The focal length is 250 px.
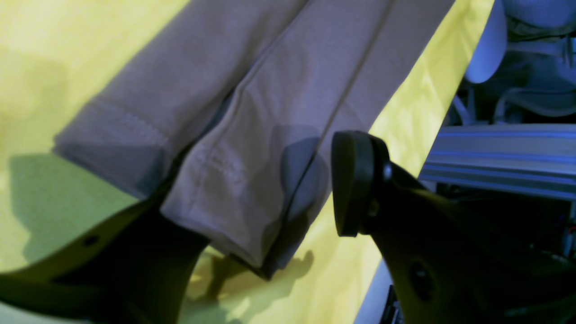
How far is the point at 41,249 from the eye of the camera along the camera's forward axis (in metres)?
0.09

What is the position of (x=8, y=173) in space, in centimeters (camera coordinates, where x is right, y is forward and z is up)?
(-9.5, 8.0, -0.3)

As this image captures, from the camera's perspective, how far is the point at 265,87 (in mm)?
129

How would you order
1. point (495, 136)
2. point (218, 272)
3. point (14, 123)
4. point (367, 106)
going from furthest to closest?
point (495, 136)
point (367, 106)
point (218, 272)
point (14, 123)

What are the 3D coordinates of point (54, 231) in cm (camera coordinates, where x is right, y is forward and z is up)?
(-8.8, 8.9, -2.5)

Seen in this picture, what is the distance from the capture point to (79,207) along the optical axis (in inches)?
3.65

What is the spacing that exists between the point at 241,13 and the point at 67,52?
7.1 centimetres

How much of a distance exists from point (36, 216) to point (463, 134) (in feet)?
1.22

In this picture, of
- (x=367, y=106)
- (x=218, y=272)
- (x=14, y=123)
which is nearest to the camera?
(x=14, y=123)

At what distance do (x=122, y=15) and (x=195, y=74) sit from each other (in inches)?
1.28

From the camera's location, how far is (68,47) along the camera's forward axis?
0.282 feet

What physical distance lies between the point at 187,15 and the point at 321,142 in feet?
0.31

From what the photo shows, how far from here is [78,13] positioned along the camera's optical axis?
86 mm

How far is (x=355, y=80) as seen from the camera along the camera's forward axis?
0.17m

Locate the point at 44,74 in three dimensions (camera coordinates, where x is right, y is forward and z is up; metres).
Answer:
(-0.086, 0.083, 0.031)

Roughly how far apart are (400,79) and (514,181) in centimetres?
18.5

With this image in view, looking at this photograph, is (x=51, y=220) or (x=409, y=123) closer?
(x=51, y=220)

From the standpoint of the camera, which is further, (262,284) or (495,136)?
(495,136)

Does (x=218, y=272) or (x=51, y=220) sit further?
(x=218, y=272)

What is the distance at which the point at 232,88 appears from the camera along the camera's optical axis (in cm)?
12.1

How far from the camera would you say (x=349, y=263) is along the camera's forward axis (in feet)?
0.60

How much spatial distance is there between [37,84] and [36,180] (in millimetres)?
34

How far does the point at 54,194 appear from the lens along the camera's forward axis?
0.09m
